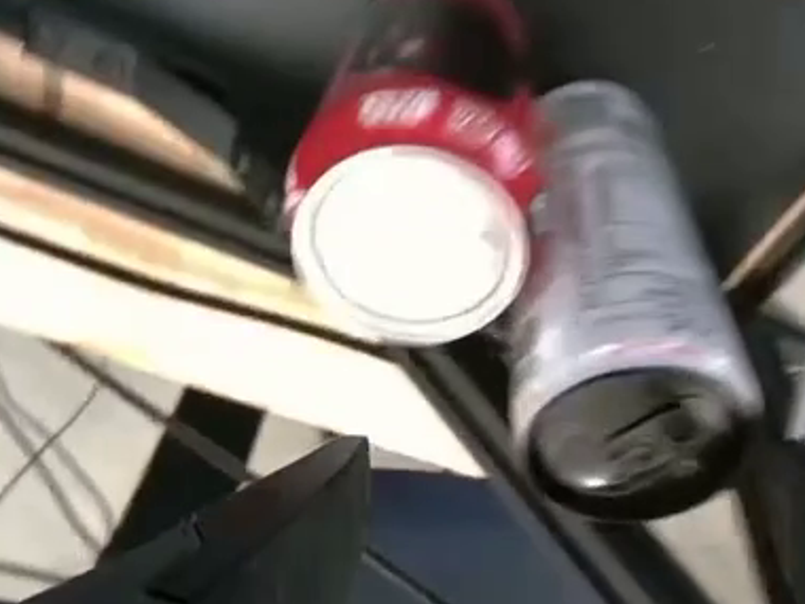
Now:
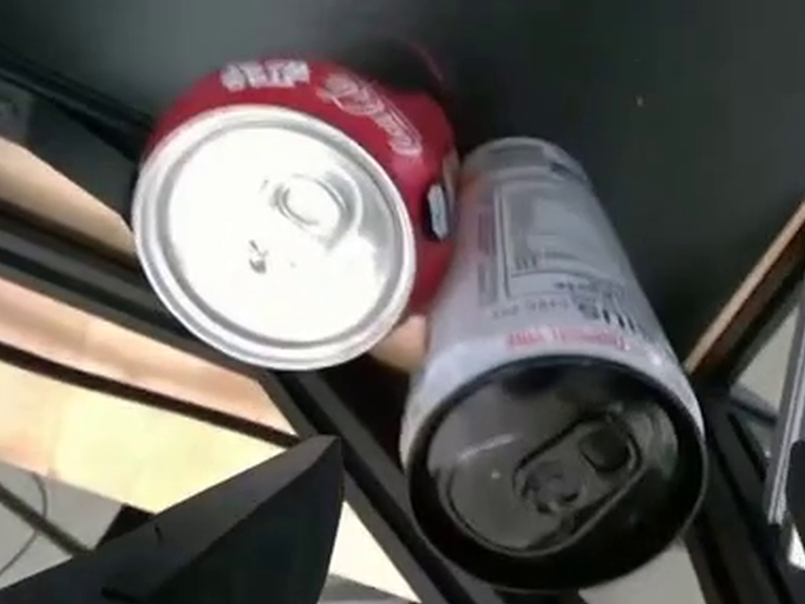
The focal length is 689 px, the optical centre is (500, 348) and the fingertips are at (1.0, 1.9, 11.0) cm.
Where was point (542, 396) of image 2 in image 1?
[631, 392]
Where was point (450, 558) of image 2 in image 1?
[549, 496]
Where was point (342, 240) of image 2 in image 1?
[462, 245]
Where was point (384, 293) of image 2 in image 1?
[496, 284]
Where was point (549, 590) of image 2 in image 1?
[628, 520]
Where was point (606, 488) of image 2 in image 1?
[676, 451]
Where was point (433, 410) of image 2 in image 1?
[543, 401]
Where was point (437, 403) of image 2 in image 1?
[548, 395]
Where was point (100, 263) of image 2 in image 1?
[202, 198]
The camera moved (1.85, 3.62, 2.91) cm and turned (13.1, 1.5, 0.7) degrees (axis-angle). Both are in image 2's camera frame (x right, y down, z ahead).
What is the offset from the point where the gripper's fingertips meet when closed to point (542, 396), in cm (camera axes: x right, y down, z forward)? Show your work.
Same point in image 1: (631, 392)
Lens distortion: small
Without the rotation = (631, 392) rotated by (-13.1, -1.5, -0.7) degrees = (619, 553)
Shift in y = 553 − 396 = 157 px
Pixels from centre = 553 − 348 = 205 px
Depth = (focal length × move down − pixels from centre × move ahead) ÷ shift = (689 × 3.62 − 205 × 2.91) ÷ 157 = (2494.18 − 596.55) ÷ 157 = 1897.63 ÷ 157 = 12.1 cm
Right of the camera = (x − centre x) × depth ÷ focal length = (542 − 500) × 12.1 ÷ 689 = 0.7 cm
Down from the camera = (y − centre y) × depth ÷ focal length = (396 − 348) × 12.1 ÷ 689 = 0.8 cm
From the fingertips = (right, down, depth) − fingertips = (0.7, 0.8, 12.1) − (1.0, 1.9, 11.0) = (-0.3, -1.1, 1.1) cm
Between the fingers? maybe
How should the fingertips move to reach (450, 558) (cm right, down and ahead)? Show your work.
Same point in image 1: (549, 496)
Lens distortion: small
Without the rotation = (549, 496) rotated by (-13.1, -1.5, -0.7) degrees = (537, 672)
Shift in y = 672 − 558 = 114 px
Pixels from centre = 672 − 348 = 324 px
Depth = (focal length × move down − pixels from centre × move ahead) ÷ shift = (689 × 3.62 − 324 × 2.91) ÷ 114 = (2494.18 − 942.84) ÷ 114 = 1551.34 ÷ 114 = 13.6 cm
Right of the camera = (x − centre x) × depth ÷ focal length = (450 − 500) × 13.6 ÷ 689 = -1.0 cm
Down from the camera = (y − centre y) × depth ÷ focal length = (558 − 348) × 13.6 ÷ 689 = 4.1 cm
From the fingertips = (right, down, depth) − fingertips = (-1.0, 4.1, 13.6) − (1.0, 1.9, 11.0) = (-2.0, 2.2, 2.6) cm
Between the fingers? no
